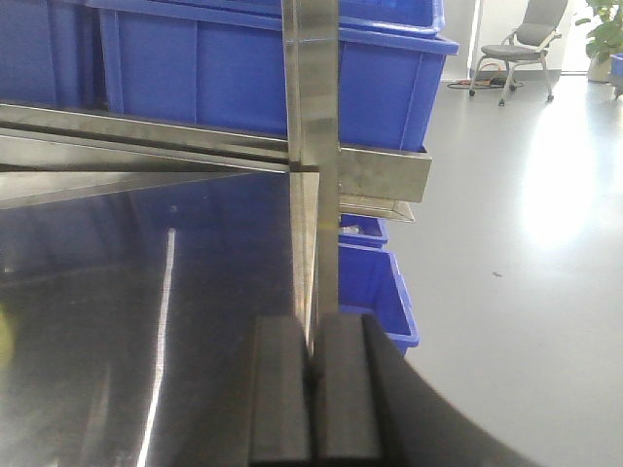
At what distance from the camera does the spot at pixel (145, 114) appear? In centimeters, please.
66.8 cm.
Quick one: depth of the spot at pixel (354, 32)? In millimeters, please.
607 mm.
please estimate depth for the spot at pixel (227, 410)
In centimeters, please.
8.2 cm.
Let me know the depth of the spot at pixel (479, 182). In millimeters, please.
2986 mm.
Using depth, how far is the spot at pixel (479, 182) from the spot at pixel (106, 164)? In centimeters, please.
270.1 cm.
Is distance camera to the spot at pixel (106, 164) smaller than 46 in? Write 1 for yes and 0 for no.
1
